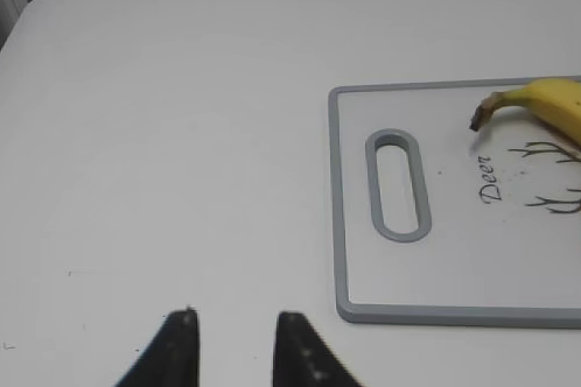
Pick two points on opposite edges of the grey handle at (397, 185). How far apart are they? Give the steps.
Actual span: about 4.1 cm
Edge pixels: (369, 188), (425, 183)
Span in the image = sqrt((425 - 369)^2 + (188 - 183)^2) = 56 px
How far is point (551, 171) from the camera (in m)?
0.42
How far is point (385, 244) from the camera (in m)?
0.40
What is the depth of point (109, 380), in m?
0.37
